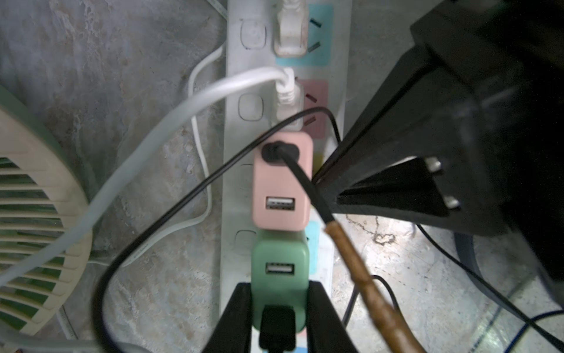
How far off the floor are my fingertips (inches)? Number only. 3
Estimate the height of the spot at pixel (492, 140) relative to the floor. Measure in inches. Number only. 4
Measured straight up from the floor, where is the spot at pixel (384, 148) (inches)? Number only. 3
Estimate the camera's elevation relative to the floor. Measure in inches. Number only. 6
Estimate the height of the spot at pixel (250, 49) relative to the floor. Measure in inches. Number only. 1
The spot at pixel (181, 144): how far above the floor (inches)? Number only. 0
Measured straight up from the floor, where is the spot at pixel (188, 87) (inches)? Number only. 0
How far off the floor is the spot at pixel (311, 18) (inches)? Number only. 1
